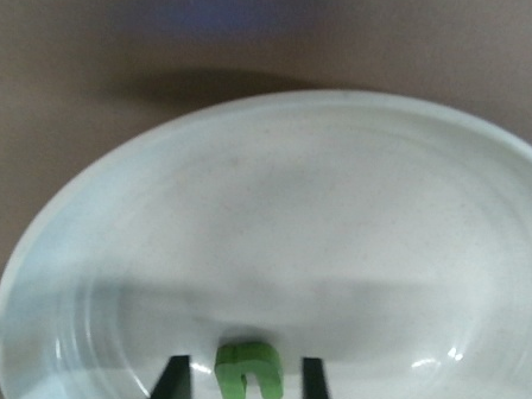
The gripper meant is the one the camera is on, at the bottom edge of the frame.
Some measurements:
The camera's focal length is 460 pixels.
The plate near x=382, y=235 is to the right of the end effector, true? Reply YES or NO.
Answer: YES.
In the hand cam, gripper up or down to aim squarely at the plate?
Answer: Up.
